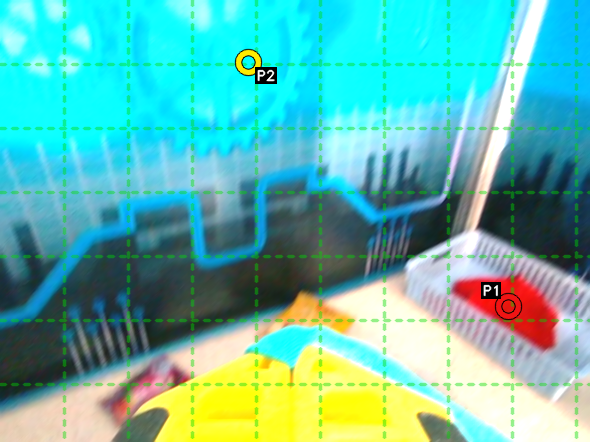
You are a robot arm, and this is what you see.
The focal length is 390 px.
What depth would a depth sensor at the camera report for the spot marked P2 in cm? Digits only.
56.7
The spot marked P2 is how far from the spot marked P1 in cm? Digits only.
61.3
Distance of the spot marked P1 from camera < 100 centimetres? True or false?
True
